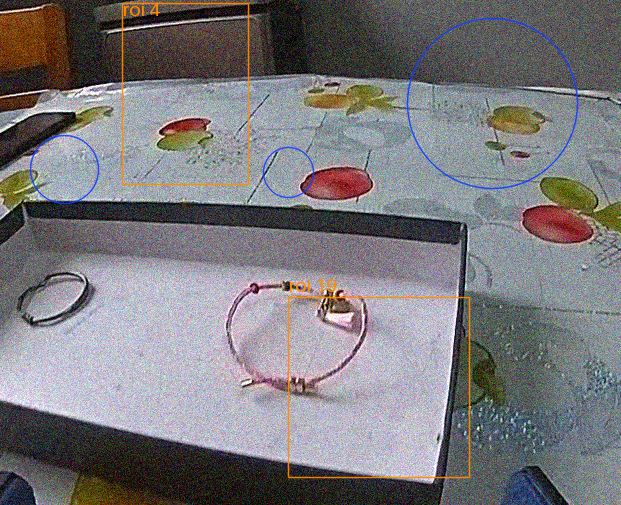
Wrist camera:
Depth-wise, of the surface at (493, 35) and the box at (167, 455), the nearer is the box at (167, 455).
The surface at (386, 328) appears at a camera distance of 29.3 cm.
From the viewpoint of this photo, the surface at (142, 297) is 32.8 cm away.
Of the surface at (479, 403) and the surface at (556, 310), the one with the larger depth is the surface at (556, 310).
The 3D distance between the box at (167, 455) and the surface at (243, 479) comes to 2.8 cm.
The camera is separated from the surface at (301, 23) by 141.9 cm.
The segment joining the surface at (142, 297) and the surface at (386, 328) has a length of 14.1 cm.
